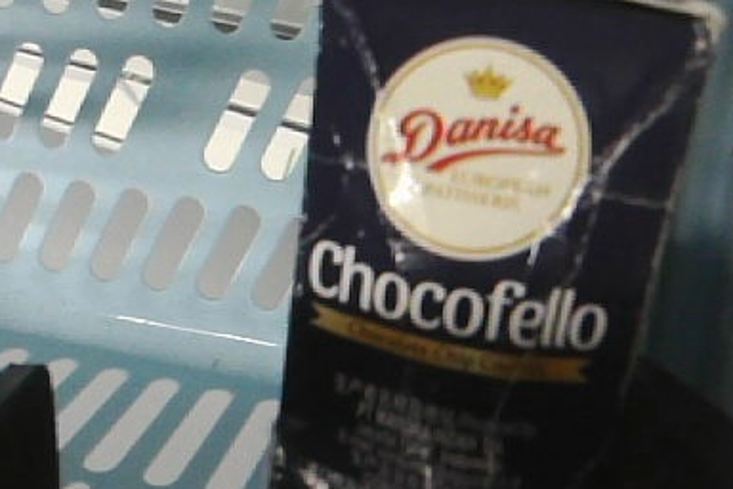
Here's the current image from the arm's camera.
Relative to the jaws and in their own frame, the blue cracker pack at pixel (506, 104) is 0.019 m to the right, 0.046 m up and 0.011 m back.
